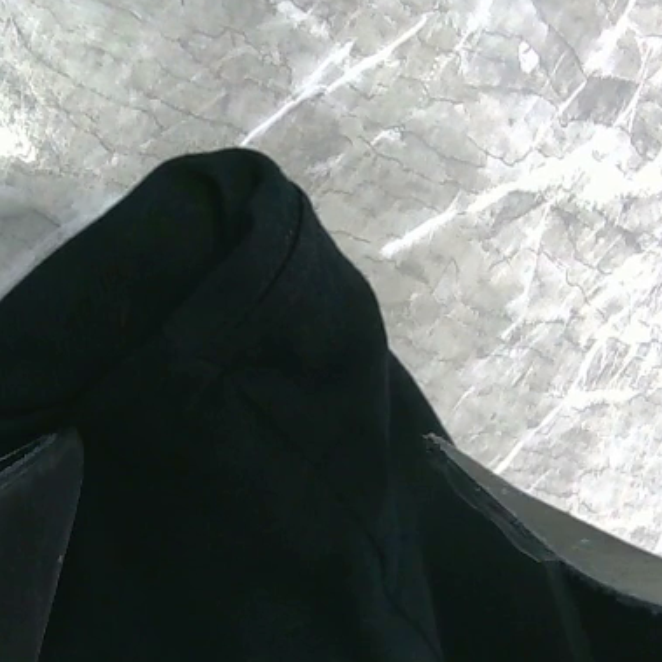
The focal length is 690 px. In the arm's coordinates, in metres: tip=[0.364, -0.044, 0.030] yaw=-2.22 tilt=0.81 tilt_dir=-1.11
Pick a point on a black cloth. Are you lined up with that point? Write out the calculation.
Black cloth: pixel (243, 633)
Where the gripper would land if it went straight down: (214, 428)
Error right in the picture ≈ 0.009 m
Error up in the picture ≈ -0.058 m
Picture right, in the arm's axes = (cos(yaw), sin(yaw)) = (cos(-2.22), sin(-2.22)) = (-0.605, -0.797)
Picture up, in the arm's axes = (-sin(yaw), cos(yaw)) = (0.797, -0.605)
Move = error right · picture right + error up · picture up = 0.009 · (-0.605, -0.797) + (-0.058) · (0.797, -0.605) = (-0.052, 0.028) m
Target = tip + move = (0.364, -0.044) + (-0.052, 0.028) = (0.312, -0.016) m
Length of the move = √((-0.052)² + 0.028²) = 0.059 m
Lined up (within 0.02 m)? 0.059 ≥ 0.02, so no
